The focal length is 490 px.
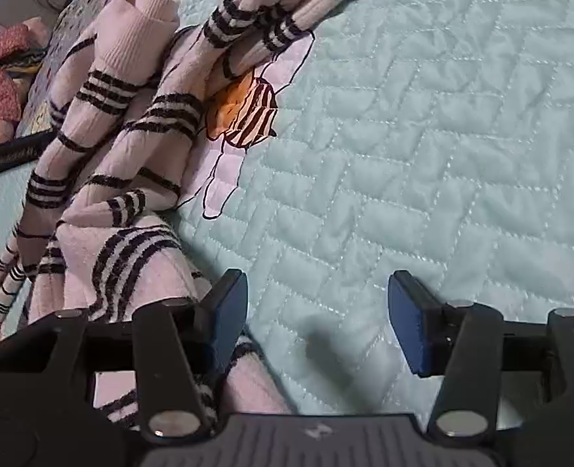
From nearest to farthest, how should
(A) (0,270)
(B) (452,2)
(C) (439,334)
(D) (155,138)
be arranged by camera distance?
(C) (439,334)
(B) (452,2)
(D) (155,138)
(A) (0,270)

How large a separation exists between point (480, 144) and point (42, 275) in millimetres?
239

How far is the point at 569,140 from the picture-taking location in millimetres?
127

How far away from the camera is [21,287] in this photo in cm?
56.0

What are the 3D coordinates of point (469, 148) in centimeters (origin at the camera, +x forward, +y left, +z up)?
(15.5, -6.1, 2.8)

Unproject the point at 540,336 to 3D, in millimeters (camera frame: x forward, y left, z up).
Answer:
(84, -48, -21)

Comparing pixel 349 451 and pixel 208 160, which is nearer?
pixel 349 451

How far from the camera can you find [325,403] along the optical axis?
16.6cm

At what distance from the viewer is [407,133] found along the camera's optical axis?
178 mm

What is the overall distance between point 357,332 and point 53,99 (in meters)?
0.342

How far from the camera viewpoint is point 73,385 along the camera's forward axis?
0.069m

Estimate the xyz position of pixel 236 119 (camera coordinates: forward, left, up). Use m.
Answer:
(0.279, 0.030, 0.066)

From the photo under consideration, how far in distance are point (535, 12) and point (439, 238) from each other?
0.090 m

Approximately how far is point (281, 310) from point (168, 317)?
10.8cm

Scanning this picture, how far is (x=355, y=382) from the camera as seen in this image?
0.160 m

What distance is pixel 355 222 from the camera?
0.184 metres

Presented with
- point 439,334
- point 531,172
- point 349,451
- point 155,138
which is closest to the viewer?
point 349,451

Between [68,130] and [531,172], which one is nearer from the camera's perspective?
[531,172]

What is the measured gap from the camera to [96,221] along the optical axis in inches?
10.00

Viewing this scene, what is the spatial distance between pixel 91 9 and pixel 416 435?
122.0 centimetres

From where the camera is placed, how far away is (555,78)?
0.135 metres

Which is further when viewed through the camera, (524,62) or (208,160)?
(208,160)

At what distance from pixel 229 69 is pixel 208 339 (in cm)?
23.0
